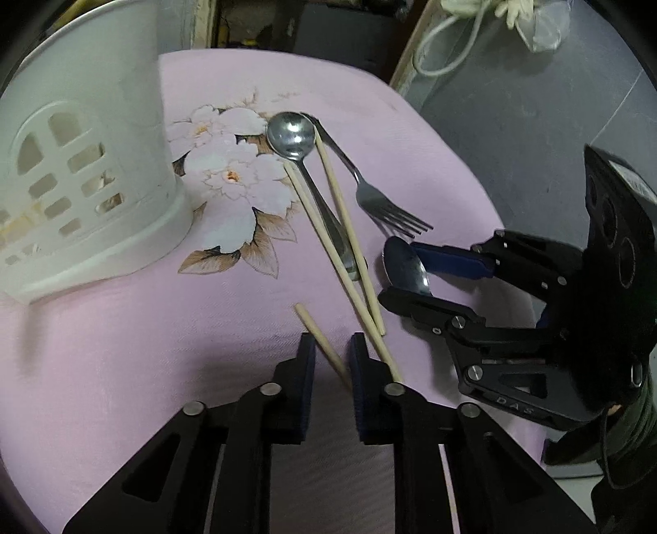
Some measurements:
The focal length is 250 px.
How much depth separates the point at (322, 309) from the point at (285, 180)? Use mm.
It's 38 millimeters farther away.
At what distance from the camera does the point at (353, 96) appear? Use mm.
265 millimeters or so.
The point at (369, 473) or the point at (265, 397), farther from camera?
It's the point at (369, 473).
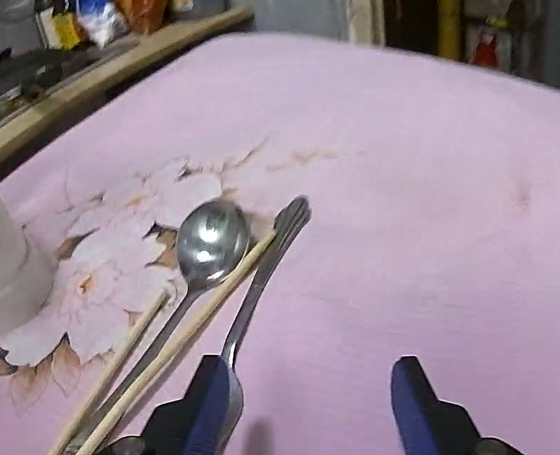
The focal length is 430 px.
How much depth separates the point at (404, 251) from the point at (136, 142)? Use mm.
It's 146 millimeters farther away.
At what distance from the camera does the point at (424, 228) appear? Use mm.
205 millimeters or so.
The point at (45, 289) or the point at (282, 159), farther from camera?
It's the point at (282, 159).
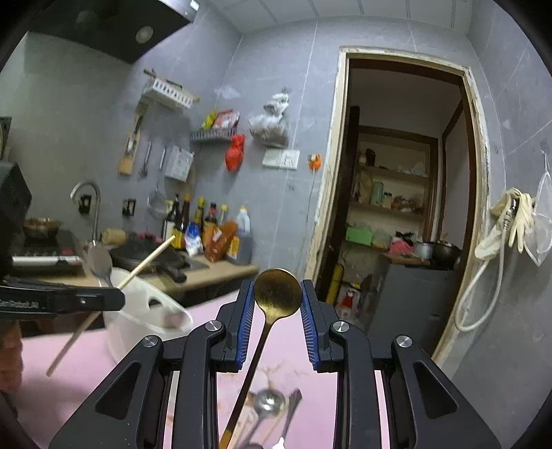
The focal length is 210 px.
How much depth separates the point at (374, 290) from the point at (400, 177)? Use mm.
It's 556 millimeters farther away.
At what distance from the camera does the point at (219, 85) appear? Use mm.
1109 millimeters or so.
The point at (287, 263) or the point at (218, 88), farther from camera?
It's the point at (218, 88).
